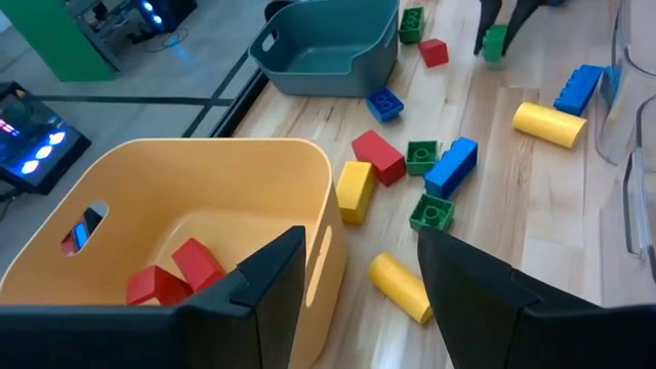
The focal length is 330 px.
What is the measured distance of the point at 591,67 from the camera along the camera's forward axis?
1.145 feet

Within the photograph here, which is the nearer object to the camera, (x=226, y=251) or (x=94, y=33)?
(x=226, y=251)

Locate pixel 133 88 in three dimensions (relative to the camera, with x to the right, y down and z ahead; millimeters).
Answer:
(-1752, -874, 2923)

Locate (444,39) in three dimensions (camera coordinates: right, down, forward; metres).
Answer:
(0.173, -0.226, 0.505)

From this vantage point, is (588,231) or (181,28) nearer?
(588,231)

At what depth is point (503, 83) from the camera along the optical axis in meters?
0.417

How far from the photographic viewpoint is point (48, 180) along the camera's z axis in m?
2.226

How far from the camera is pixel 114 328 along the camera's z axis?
0.116 ft

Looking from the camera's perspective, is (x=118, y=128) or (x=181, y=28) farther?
(x=181, y=28)

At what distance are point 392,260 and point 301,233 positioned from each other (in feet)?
0.694

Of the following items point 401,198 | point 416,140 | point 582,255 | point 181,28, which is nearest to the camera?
point 582,255

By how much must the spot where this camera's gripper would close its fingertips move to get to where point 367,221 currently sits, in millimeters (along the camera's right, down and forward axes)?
(29, 18, 248)

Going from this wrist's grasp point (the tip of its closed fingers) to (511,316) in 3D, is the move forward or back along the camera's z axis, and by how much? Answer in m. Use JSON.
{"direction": "back", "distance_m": 0.051}

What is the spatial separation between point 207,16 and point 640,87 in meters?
3.874

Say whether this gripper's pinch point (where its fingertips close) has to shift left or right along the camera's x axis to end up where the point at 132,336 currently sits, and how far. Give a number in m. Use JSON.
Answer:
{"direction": "left", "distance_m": 0.032}

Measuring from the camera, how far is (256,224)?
1.286ft

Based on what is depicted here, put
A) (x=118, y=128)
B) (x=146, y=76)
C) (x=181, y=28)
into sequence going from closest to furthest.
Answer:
(x=118, y=128)
(x=146, y=76)
(x=181, y=28)

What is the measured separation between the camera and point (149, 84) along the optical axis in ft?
9.405

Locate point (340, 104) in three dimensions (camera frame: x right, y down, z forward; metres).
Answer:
(0.014, -0.121, 0.484)

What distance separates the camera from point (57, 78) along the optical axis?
346.5 cm

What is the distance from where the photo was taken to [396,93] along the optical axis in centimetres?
46.5

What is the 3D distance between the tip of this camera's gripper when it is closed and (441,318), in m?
0.033

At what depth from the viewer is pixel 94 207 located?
35.9cm

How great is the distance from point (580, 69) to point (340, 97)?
11.37 inches

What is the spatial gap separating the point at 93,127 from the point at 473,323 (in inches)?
131.08

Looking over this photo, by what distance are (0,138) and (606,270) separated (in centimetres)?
293.2

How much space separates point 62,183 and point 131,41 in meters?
2.143
